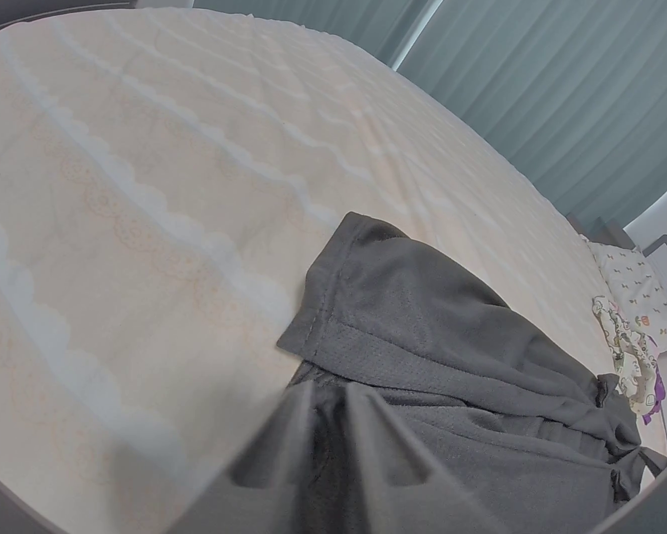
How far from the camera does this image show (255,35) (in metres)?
0.39

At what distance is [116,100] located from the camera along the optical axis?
0.14 m

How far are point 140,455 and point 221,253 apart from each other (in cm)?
9.3

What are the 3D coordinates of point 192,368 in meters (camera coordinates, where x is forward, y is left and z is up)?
(0.090, 0.054, -0.040)

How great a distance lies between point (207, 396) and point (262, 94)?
11.06 inches

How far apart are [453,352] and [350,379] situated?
0.07 metres

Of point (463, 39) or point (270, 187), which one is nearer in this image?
point (270, 187)

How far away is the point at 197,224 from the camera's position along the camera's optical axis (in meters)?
0.12

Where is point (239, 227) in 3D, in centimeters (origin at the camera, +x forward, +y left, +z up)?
(13.7, 5.2, 2.2)

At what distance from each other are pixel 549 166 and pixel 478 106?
1.840ft

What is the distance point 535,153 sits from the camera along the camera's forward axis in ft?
3.90

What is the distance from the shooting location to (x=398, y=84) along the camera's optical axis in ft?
2.32

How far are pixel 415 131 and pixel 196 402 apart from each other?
1.616ft

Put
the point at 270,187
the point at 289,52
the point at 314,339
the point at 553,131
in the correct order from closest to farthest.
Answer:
the point at 314,339 → the point at 270,187 → the point at 289,52 → the point at 553,131

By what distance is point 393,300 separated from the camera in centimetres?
13.5

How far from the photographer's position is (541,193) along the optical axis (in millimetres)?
1317

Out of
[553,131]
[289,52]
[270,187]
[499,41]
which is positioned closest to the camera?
[270,187]

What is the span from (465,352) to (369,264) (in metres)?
0.08

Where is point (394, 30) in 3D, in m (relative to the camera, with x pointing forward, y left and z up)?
(1.048, -0.331, 1.247)

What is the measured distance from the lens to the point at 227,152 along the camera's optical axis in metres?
0.17

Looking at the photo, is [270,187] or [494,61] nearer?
[270,187]

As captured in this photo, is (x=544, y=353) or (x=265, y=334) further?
(x=544, y=353)

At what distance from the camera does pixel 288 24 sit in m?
0.59
